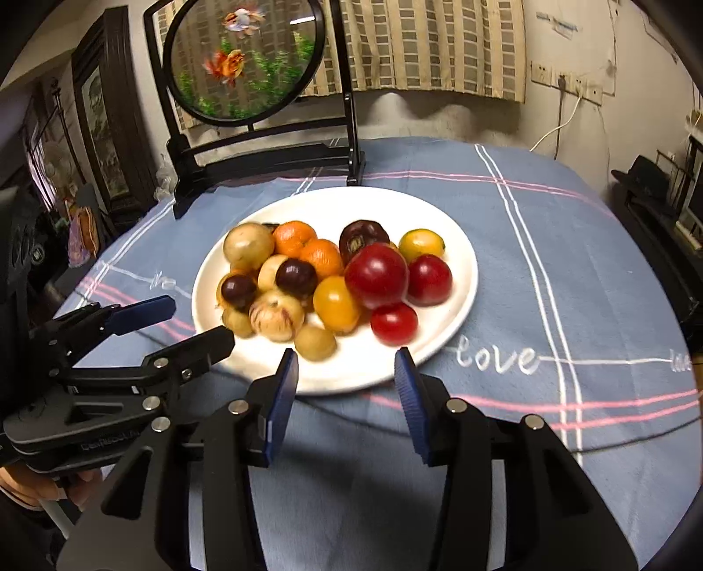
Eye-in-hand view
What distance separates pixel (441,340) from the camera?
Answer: About 15.8 cm.
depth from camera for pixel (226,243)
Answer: About 21.4 cm.
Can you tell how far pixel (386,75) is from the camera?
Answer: About 73.1 cm.
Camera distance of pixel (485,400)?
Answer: About 15.3 cm.
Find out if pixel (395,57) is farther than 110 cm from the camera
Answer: No.
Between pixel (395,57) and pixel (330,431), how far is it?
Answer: About 97.8 cm.
